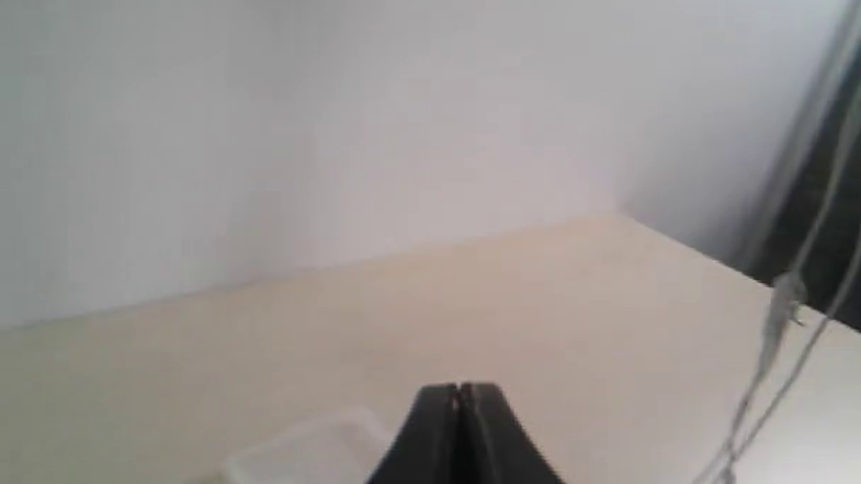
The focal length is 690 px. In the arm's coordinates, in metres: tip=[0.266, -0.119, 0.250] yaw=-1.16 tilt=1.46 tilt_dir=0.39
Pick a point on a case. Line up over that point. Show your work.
Case: pixel (305, 467)
Spot straight below the gripper: below the image
Gap right in the image ≈ -0.036 m
Gap up in the image ≈ 0.281 m
Image right, in the arm's axes = (cos(yaw), sin(yaw)) = (cos(-1.16), sin(-1.16)) = (0.399, -0.917)
Image up, in the arm's axes = (-sin(yaw), cos(yaw)) = (0.917, 0.399)
Move = gap right × image right + gap up × image up = -0.036 × (0.399, -0.917) + 0.281 × (0.917, 0.399) = (0.243, 0.145) m
New position = tip + move = (0.266, -0.119) + (0.243, 0.145) = (0.509, 0.026) m
Length of the move = √(0.243² + 0.145²) = 0.283 m
Already lined up (within 0.02 m)? 0.283 ≥ 0.02, so no
